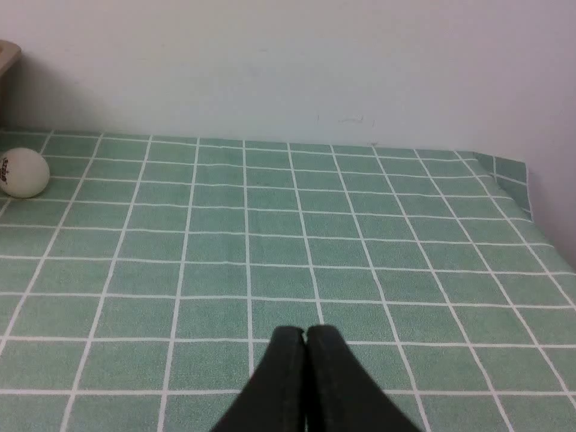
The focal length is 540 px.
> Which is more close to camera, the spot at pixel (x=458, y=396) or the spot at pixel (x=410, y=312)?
spot at pixel (x=458, y=396)
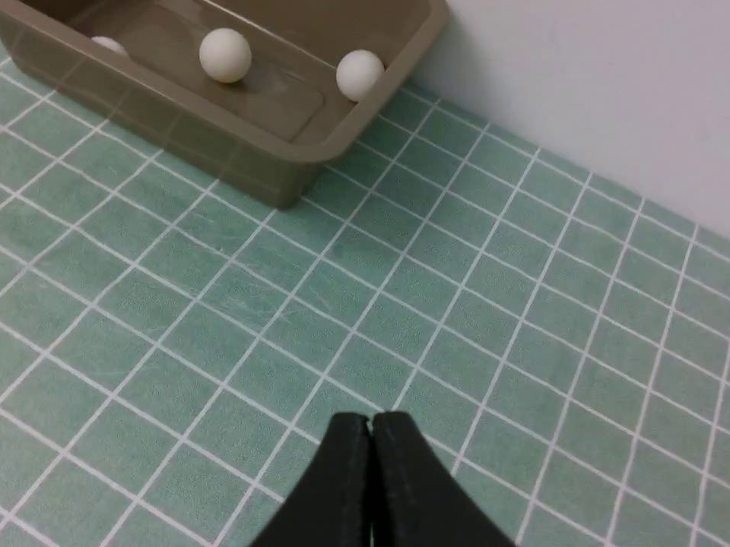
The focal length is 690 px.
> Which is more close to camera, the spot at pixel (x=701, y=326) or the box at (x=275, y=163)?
box at (x=275, y=163)
